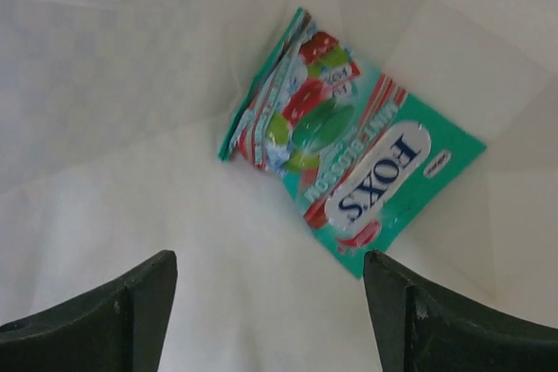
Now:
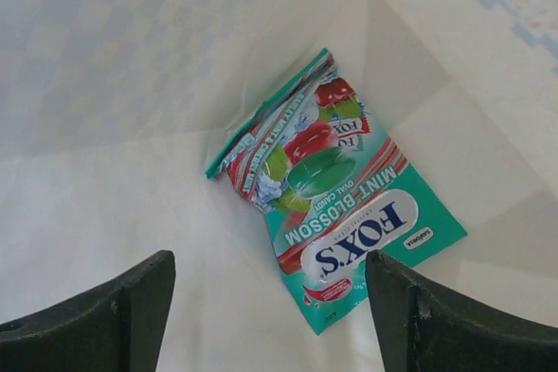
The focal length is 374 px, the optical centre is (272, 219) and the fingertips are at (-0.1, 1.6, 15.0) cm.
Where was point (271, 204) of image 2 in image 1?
[283, 169]
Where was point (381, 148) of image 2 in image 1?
[376, 86]
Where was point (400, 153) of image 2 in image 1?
[397, 86]
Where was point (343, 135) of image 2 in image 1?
[335, 85]
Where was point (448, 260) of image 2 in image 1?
[474, 177]
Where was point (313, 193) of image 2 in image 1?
[320, 147]
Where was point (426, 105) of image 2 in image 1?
[410, 30]
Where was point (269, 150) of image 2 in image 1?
[268, 120]
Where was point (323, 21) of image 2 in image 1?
out of view
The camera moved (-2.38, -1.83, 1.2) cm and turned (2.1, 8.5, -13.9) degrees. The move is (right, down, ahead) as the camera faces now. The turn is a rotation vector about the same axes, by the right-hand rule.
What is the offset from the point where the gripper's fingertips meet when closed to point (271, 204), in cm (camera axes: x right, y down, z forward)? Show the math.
In image 1: (283, 169)
Lens distortion: small
Corrected for the turn = (283, 169) rotated by (-2.1, -8.5, 13.9) degrees = (238, 180)
Disparity in x = 238 − 271 = -33 px
Pixels from centre = 238 − 272 = -34 px
Depth = (focal length × move right − pixels from centre × move ahead) ÷ disparity = (374 × (-2.38) − (-34) × 1.2) ÷ (-33) = (-890.12 − (-40.8)) ÷ (-33) = -849.32 ÷ (-33) = 25.7 cm
Right of the camera = (x − centre x) × depth ÷ focal length = (271 − 272) × 25.7 ÷ 374 = -0.1 cm
Down from the camera = (y − centre y) × depth ÷ focal length = (204 − 219) × 25.7 ÷ 374 = -1.0 cm
Offset = (right, down, depth) − fingertips = (-0.1, -1.0, 25.7) − (-0.1, 1.6, 15.0) = (0.0, -2.6, 10.7) cm
Between the fingers? no
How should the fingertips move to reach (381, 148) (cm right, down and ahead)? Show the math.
In image 1: (376, 86)
Lens distortion: small
Corrected for the turn = (376, 86) rotated by (-2.1, -8.5, 13.9) degrees = (344, 126)
Disparity in x = 344 − 381 = -37 px
Pixels from centre = 344 − 272 = 72 px
Depth = (focal length × move right − pixels from centre × move ahead) ÷ disparity = (374 × (-2.38) − 72 × 1.2) ÷ (-37) = (-890.12 − 86.4) ÷ (-37) = -976.52 ÷ (-37) = 26.4 cm
Right of the camera = (x − centre x) × depth ÷ focal length = (381 − 272) × 26.4 ÷ 374 = 7.7 cm
Down from the camera = (y − centre y) × depth ÷ focal length = (148 − 219) × 26.4 ÷ 374 = -5.0 cm
Offset = (right, down, depth) − fingertips = (7.7, -5.0, 26.4) − (-0.1, 1.6, 15.0) = (7.8, -6.6, 11.4) cm
Between the fingers? no
